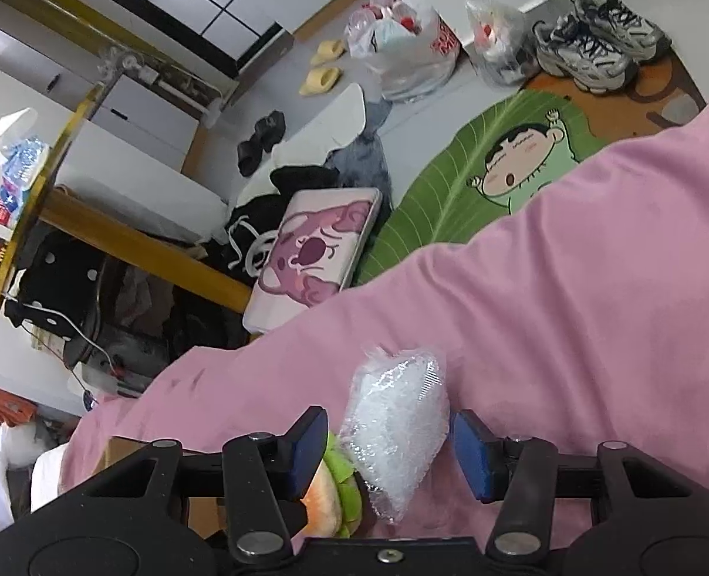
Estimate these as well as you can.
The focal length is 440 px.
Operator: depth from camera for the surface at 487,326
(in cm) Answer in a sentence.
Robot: The z-distance from the camera to the surface at 487,326 is 18.3 centimetres.
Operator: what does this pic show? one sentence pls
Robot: A gripper's view of a bubble-wrapped item on pink fabric in a cluttered room, with shoes, bags and a cartoon mat on the floor.
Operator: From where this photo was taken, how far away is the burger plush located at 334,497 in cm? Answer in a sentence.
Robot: The picture puts the burger plush located at 334,497 at a depth of 18.1 centimetres.
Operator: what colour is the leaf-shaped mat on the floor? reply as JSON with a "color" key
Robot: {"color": "green"}
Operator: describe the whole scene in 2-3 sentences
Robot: A black two-fingered gripper is over a pink fabric surface, with a clear bubble-wrapped item between its fingers and part of a burger-like object beside it. On the floor beyond are a leaf-shaped mat with a cartoon character, a case with a pink bear face, plastic bags, sneakers and slippers. A yellow-edged table or shelf with dark items under it is on the left.
